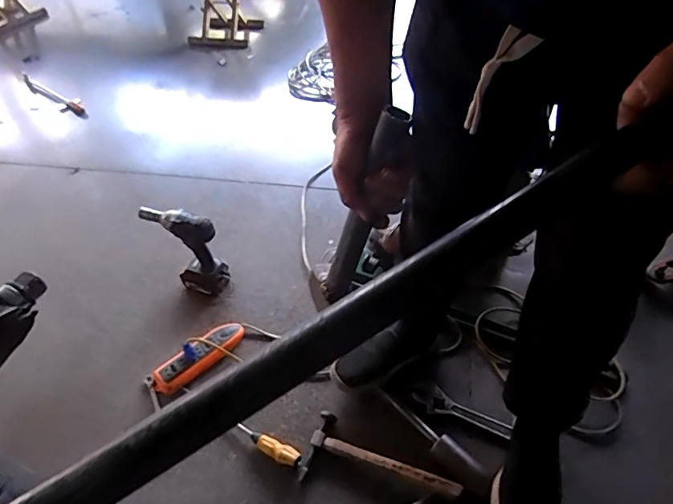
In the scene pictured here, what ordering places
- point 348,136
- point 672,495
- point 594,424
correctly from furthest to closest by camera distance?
point 672,495, point 594,424, point 348,136

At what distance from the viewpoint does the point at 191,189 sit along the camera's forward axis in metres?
1.627

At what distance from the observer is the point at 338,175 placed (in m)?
0.520

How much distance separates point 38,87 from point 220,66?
83.5 cm

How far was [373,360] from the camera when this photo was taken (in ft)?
3.361

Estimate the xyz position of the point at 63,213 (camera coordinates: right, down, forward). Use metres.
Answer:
(-0.900, -0.129, 1.561)

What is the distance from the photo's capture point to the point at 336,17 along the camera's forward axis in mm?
485

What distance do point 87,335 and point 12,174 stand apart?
0.862 m

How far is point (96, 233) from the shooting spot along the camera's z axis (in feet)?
4.860

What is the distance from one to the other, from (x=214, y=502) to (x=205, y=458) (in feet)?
0.275

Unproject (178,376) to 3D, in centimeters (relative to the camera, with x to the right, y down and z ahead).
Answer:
(-36.1, 28.5, 108.1)

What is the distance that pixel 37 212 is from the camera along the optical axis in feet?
5.086

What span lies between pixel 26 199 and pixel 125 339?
29.62 inches

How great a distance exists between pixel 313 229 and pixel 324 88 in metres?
0.844

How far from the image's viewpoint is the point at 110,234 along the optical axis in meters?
1.441

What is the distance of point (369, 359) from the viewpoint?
1.024 m

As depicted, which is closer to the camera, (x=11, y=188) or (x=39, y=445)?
(x=39, y=445)

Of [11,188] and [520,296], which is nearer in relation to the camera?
[520,296]

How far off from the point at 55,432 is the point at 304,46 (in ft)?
7.205

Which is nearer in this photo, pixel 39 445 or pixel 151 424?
pixel 151 424

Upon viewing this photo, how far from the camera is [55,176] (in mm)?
1662

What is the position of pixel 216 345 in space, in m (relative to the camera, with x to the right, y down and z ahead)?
(-0.285, 0.222, 1.122)

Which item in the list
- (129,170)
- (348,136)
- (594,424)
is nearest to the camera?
(348,136)
